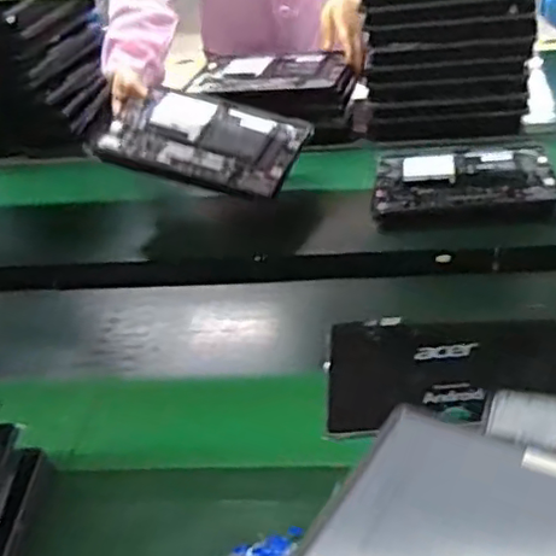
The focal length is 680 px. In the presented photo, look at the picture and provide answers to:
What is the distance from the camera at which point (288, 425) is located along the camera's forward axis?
842mm

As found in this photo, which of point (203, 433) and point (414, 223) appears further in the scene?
point (414, 223)

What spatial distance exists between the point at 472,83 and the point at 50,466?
824mm

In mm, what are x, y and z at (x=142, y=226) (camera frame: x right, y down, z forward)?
(-223, -81, 1280)

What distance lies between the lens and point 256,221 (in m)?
1.23

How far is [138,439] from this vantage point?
0.77 metres

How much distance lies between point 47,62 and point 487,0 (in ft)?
2.40

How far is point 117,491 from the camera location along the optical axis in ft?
2.19

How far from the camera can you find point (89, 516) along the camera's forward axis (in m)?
0.65

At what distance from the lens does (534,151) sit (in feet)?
3.32

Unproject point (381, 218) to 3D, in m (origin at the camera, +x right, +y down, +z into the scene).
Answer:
(0.145, -0.079, 0.950)

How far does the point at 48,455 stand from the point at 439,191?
1.957ft

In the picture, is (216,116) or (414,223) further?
(216,116)

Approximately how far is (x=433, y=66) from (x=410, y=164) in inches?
6.95

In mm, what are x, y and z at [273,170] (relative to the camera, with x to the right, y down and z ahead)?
(0, -141, 984)

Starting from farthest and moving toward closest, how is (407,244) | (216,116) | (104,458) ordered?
(216,116)
(407,244)
(104,458)

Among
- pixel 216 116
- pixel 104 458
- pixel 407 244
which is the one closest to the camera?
pixel 104 458

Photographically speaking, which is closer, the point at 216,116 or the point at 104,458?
the point at 104,458

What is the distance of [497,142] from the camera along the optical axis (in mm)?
1052

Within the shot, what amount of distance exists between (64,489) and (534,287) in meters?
0.63

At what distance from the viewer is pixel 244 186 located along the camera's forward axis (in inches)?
38.01

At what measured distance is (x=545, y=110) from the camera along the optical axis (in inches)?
58.46

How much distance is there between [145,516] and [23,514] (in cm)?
10.3
